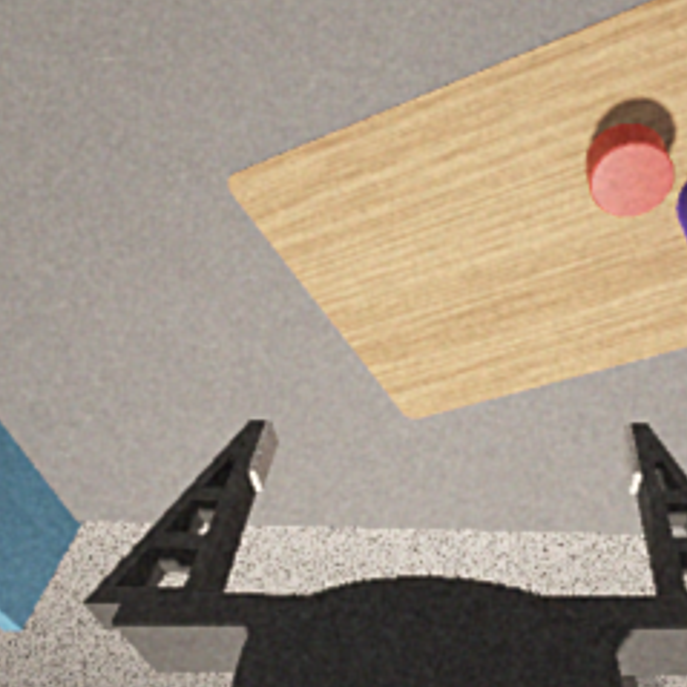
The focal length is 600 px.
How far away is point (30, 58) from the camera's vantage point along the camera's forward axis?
421 millimetres

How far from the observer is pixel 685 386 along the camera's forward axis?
502 mm

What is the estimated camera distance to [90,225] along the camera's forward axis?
508 millimetres

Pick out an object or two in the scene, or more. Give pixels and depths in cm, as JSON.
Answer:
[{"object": "cylinder", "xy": [628, 171], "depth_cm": 34.3}]

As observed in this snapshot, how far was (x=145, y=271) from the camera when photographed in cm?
53.1

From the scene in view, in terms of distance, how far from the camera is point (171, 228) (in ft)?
1.621

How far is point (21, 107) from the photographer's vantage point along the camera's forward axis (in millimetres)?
448

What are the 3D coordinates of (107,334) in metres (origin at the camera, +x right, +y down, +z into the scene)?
(-0.189, -0.014, 0.593)

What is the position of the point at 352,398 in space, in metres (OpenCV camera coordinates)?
(0.019, 0.047, 0.596)

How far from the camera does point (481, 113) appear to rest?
37.1cm

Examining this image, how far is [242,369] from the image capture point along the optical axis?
0.594 metres
